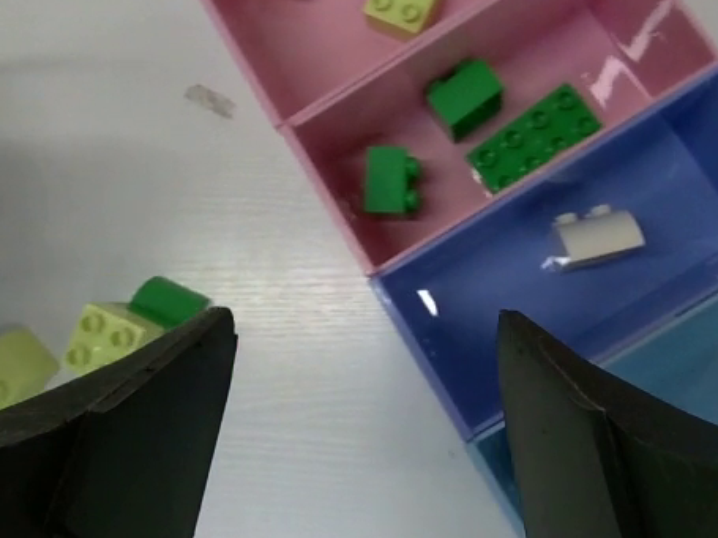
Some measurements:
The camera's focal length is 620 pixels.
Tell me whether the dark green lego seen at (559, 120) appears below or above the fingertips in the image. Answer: above
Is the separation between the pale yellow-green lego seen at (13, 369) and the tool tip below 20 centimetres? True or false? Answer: false
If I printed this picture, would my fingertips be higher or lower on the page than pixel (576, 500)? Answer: higher
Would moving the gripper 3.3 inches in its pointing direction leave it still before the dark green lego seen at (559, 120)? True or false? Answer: true
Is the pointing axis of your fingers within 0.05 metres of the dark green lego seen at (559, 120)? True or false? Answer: false
